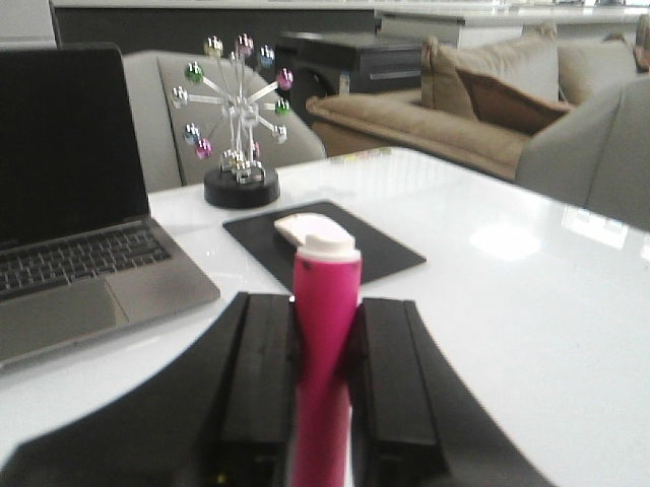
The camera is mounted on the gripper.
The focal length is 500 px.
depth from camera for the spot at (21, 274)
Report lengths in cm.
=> ~49.7 cm
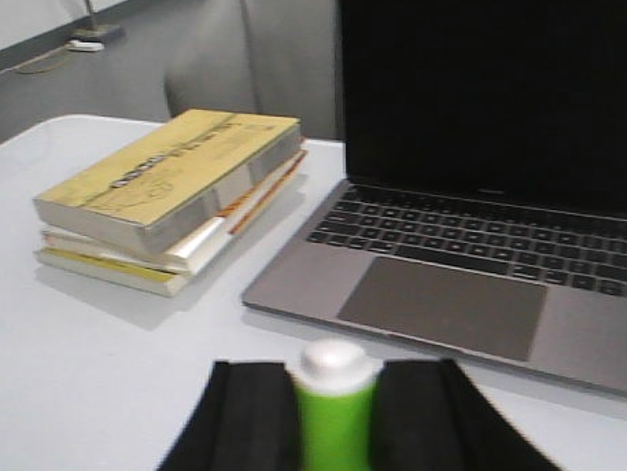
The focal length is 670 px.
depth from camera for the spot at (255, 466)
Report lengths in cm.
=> ~8.6 cm
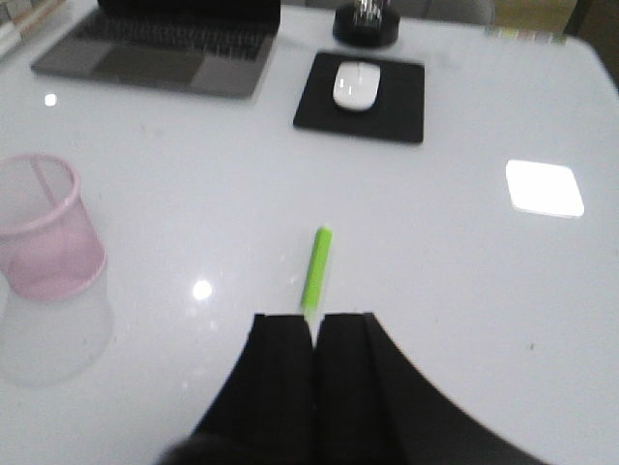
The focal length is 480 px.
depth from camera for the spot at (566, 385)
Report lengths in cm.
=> ~38.7 cm
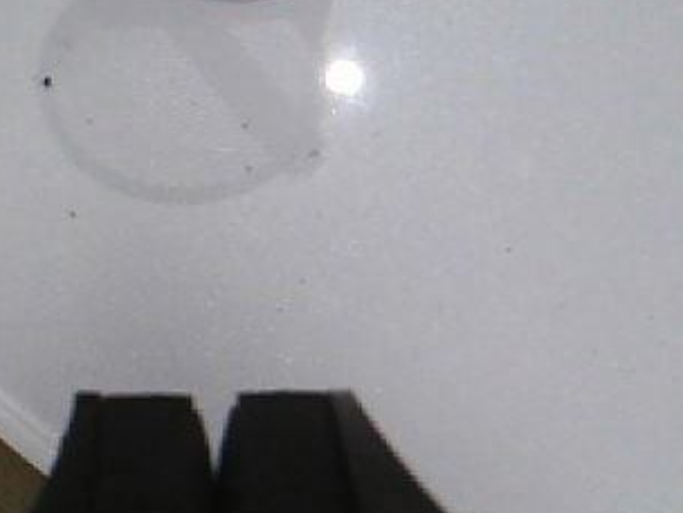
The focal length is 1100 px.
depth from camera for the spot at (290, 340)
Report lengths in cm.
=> ~32.1 cm
